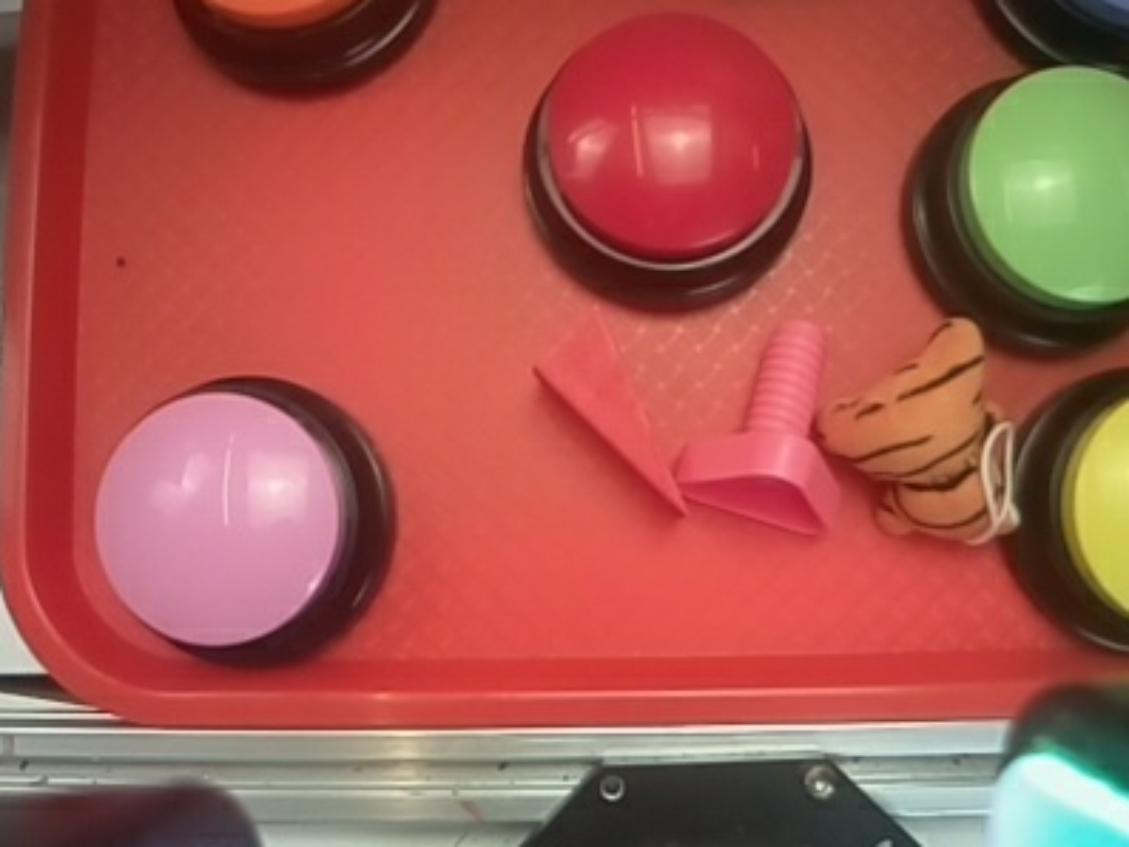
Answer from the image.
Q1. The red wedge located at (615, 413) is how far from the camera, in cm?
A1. 25.9 centimetres

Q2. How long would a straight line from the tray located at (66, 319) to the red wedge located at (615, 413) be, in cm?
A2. 17.6 centimetres

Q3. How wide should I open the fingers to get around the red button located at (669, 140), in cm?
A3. 7.6 centimetres

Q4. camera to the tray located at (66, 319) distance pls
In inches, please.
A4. 11.2 inches

